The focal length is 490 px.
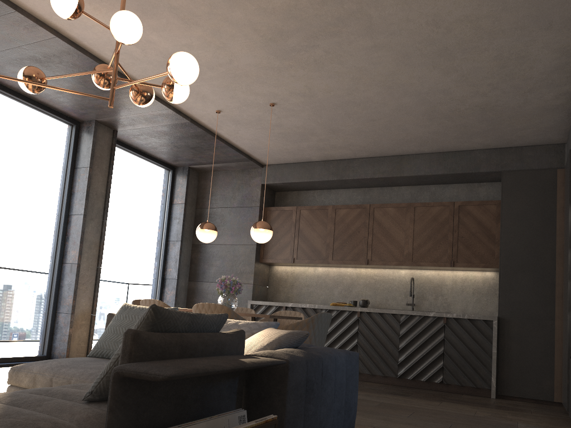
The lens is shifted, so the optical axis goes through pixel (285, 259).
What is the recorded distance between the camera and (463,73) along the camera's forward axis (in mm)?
4436

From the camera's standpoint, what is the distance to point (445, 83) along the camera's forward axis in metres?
4.64

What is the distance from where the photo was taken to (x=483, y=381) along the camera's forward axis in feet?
19.0

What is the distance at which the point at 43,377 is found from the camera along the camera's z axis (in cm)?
297

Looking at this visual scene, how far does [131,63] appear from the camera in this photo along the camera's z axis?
4706 mm

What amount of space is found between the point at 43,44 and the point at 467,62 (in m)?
3.73

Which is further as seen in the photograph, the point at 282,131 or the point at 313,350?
the point at 282,131

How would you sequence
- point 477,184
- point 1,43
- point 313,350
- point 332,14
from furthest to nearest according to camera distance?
point 477,184 > point 1,43 > point 332,14 > point 313,350

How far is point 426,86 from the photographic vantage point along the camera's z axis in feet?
15.5

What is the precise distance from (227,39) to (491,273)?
14.5 ft

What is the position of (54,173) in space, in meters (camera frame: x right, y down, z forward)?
(-2.79, -1.04, 5.94)

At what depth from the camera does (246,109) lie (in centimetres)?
558

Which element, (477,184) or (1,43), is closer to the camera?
(1,43)

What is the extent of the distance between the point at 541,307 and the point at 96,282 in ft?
17.6

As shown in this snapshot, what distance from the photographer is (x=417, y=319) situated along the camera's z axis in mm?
6223

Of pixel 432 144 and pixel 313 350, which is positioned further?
pixel 432 144

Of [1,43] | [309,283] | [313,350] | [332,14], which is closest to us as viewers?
[313,350]

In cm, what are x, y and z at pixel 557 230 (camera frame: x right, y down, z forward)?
(317, -33, 573)

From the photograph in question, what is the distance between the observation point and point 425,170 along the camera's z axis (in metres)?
6.52

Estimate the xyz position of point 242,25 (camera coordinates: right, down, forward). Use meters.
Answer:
(-0.34, -1.87, 3.95)

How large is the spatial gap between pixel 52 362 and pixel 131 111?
356 cm

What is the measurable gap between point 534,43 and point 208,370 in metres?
3.75

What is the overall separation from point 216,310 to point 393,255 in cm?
317
